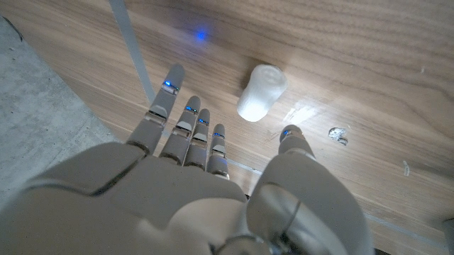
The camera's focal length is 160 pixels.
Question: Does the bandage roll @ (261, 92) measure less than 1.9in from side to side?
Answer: yes

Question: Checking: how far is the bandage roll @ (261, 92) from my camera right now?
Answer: 138mm, roughly.

